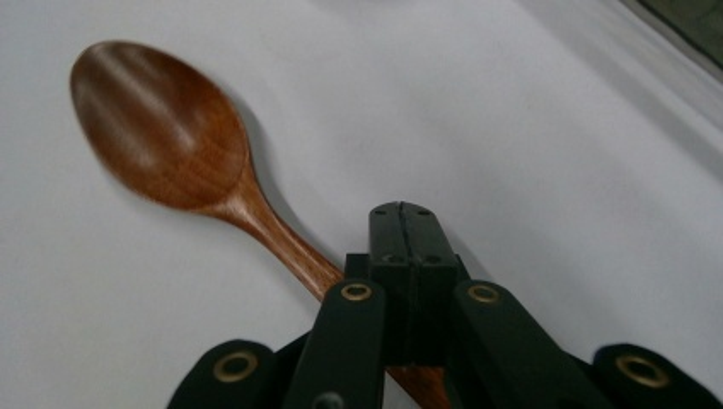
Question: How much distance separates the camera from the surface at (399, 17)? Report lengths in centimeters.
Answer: 13.9 cm

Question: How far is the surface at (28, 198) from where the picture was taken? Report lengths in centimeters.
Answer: 12.0 cm

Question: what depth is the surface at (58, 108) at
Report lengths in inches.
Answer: 5.1 in

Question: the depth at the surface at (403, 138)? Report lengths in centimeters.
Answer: 12.3 cm

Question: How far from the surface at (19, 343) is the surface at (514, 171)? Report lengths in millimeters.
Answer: 155 mm

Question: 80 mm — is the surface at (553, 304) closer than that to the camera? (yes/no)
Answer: No

